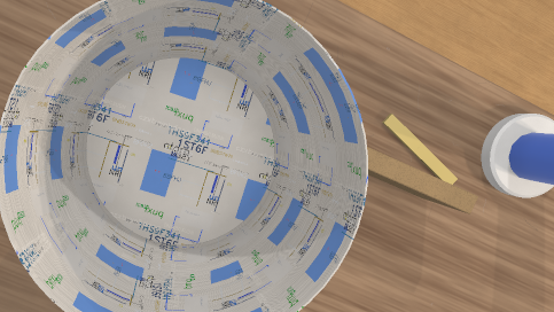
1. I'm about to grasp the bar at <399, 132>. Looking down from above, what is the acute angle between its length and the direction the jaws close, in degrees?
Around 42 degrees
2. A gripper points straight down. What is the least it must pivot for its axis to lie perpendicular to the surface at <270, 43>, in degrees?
Around 85 degrees
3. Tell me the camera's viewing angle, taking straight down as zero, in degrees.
Around 12 degrees
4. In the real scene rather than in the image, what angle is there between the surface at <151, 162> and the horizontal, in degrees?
Around 0 degrees
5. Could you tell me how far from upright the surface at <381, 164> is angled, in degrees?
Around 90 degrees
